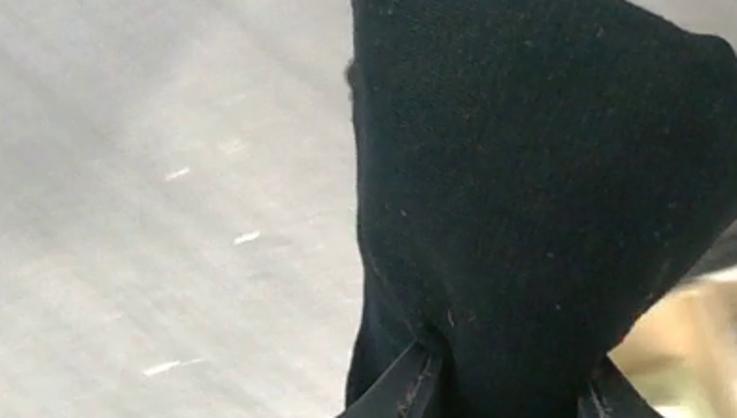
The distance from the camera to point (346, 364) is 304 millimetres.
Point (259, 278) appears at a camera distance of 311 millimetres.
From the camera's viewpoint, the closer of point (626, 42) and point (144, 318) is point (626, 42).
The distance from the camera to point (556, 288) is 110 millimetres.
